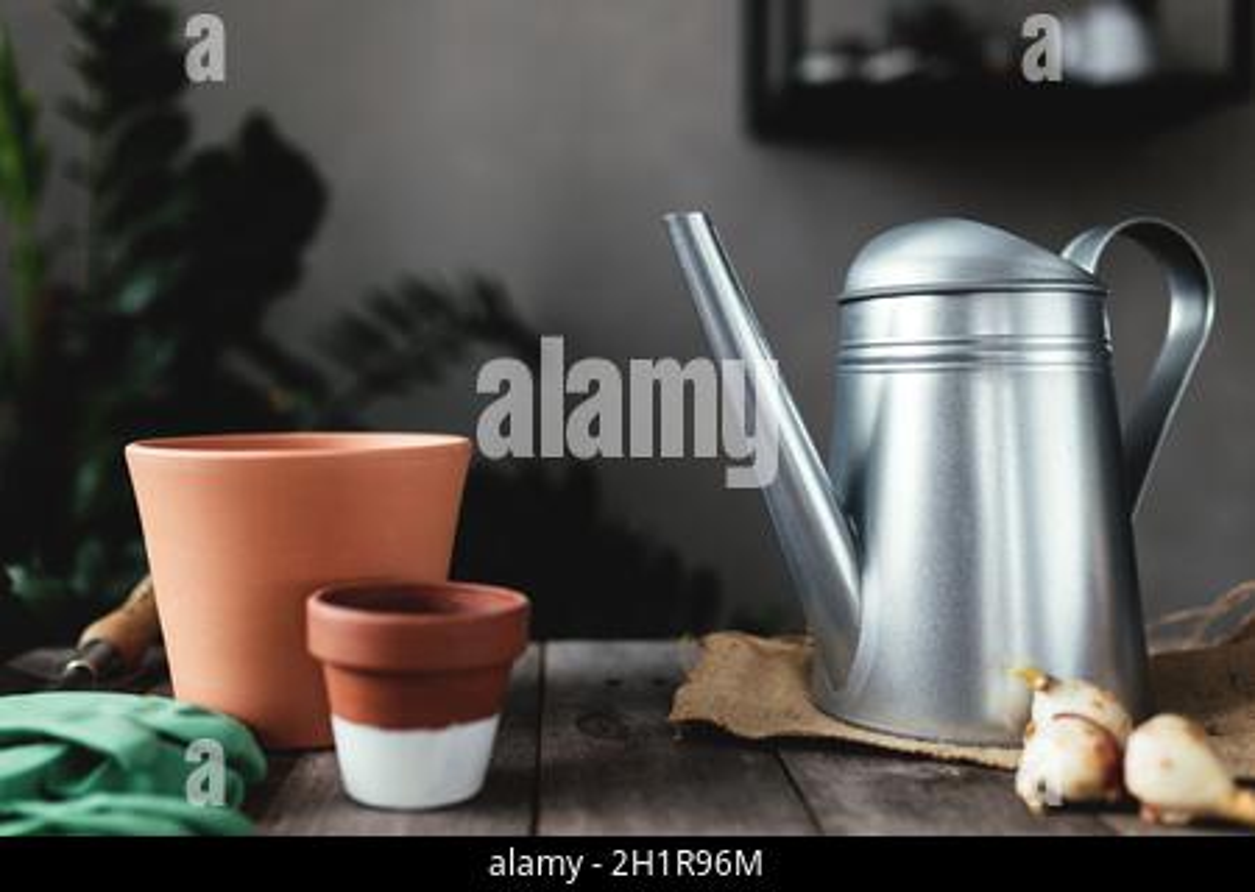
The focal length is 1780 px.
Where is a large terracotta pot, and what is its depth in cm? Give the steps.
Position in the image: (283, 553)
Edges: (171, 656), (450, 436)
Apparent size = √((450 - 171)² + (656 - 436)²) = 355 px
Real size ≈ 16.8 cm
Depth = focal length × real size / apparent size = 1780 × 16.8 / 355 = 84.2 cm
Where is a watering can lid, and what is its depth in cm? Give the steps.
Position in the image: (957, 263)
Edges: (854, 260), (1100, 280)
Apparent size = √((1100 - 854)² + (280 - 260)²) = 247 px
Real size ≈ 11.9 cm
Depth = focal length × real size / apparent size = 1780 × 11.9 / 247 = 85.8 cm
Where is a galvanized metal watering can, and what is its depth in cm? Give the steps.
Position in the image: (963, 466)
Edges: (963, 221), (963, 740)
Apparent size = 740 - 221 = 519 px
Real size ≈ 24.9 cm
Depth = focal length × real size / apparent size = 1780 × 24.9 / 519 = 85.4 cm
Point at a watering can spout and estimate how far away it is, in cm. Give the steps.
Position in the image: (799, 461)
Edges: (693, 216), (843, 678)
Apparent size = √((843 - 693)² + (678 - 216)²) = 486 px
Real size ≈ 24.1 cm
Depth = focal length × real size / apparent size = 1780 × 24.1 / 486 = 88.3 cm
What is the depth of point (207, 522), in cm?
83.5
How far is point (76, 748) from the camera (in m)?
0.778
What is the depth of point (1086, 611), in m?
0.848
